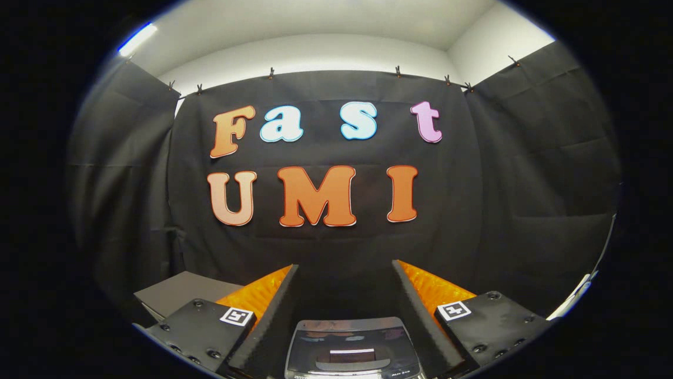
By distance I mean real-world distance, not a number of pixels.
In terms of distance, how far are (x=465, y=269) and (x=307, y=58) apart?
2.084m

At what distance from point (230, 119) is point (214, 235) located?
0.767 metres

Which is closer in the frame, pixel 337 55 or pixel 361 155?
pixel 361 155

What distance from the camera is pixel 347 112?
3.117 ft

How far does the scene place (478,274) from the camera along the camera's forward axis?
867 mm

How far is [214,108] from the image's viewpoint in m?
0.906

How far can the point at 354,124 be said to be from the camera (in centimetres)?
94.6

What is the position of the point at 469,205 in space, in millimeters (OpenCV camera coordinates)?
(821, 120, 953)

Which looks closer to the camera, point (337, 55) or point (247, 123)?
point (247, 123)

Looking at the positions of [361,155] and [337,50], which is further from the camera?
[337,50]

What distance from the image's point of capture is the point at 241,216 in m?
0.895

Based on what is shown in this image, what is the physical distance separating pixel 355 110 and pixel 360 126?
11.6 cm

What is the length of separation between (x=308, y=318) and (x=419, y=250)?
2.703ft

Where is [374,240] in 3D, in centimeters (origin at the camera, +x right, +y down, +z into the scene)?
(19.5, 30.5, 93.1)

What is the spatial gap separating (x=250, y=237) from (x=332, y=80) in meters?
1.127

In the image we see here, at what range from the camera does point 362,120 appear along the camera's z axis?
950mm

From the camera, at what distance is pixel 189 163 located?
864 mm

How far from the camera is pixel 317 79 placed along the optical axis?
0.965m

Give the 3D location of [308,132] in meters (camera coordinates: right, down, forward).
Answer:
(-0.148, -0.336, 0.936)

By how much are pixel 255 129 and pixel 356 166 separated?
0.599 metres

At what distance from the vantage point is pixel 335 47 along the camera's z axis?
1114 mm
